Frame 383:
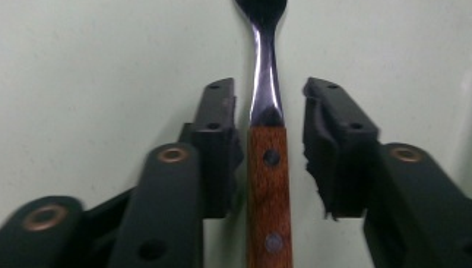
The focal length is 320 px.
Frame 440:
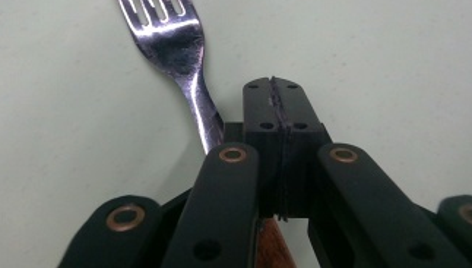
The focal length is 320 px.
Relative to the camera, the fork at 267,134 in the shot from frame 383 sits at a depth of 10.2 centimetres.
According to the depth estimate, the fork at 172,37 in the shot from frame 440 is 11.3 centimetres from the camera.
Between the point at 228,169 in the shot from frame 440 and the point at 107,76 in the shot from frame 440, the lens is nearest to the point at 228,169 in the shot from frame 440.
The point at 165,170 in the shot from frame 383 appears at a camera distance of 6.5 centimetres.
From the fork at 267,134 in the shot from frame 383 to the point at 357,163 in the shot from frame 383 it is 3.2 centimetres.
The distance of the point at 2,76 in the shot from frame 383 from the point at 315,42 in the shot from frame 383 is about 11.7 centimetres.
